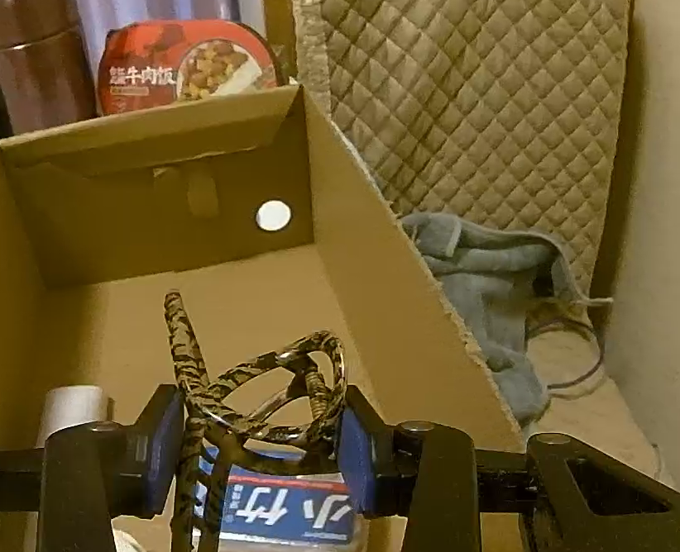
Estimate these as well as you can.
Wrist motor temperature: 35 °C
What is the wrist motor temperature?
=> The wrist motor temperature is 35 °C.
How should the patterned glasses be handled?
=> Grip them gently by the frame so the arms don't bend and the lenses don't get scratched.
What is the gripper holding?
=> A pair of patterned glasses
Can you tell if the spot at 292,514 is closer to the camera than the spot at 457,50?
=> Yes
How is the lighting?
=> The scene has dim, warm-toned indoor lighting.
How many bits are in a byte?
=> Eight bits
